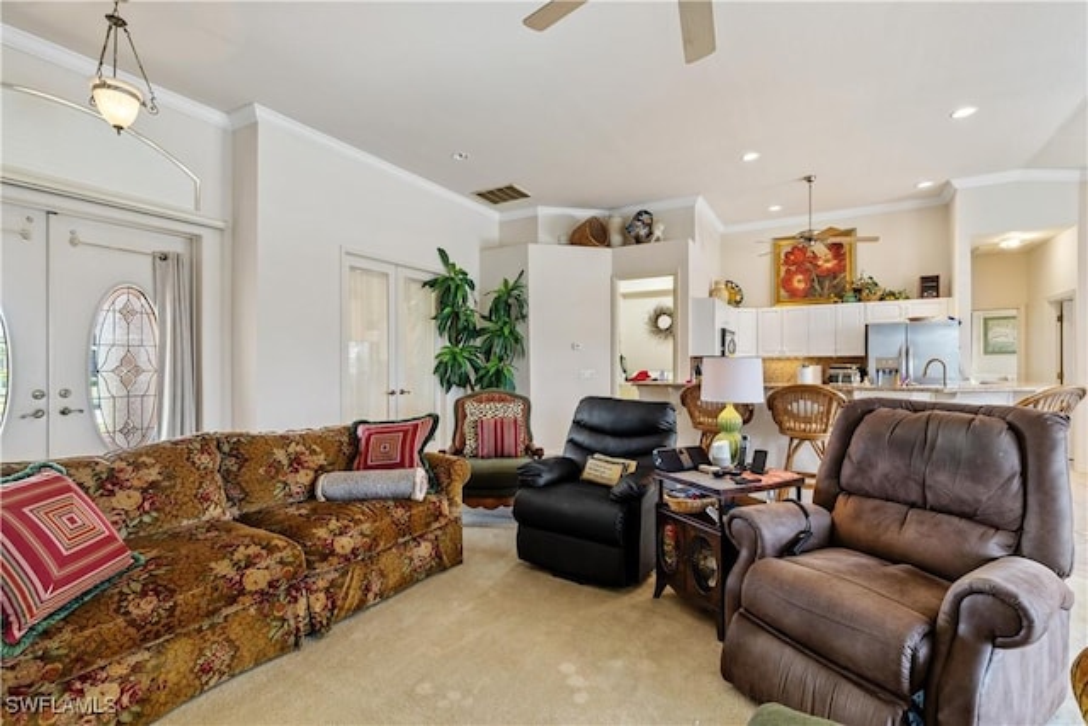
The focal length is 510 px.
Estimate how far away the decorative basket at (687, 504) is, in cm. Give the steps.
Endpoints: (663, 501), (717, 503)
Physical size ≈ 25.8 cm
Apparent size = √((717 - 663)² + (503 - 501)²) = 54 px
Depth = focal length × physical size / apparent size = 510 × 25.8 / 54 = 243.7 cm
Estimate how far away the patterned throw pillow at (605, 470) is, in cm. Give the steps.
Endpoints: (585, 462), (635, 471)
Physical size ≈ 30.3 cm
Apparent size = √((635 - 585)² + (471 - 462)²) = 51 px
Depth = focal length × physical size / apparent size = 510 × 30.3 / 51 = 303.0 cm
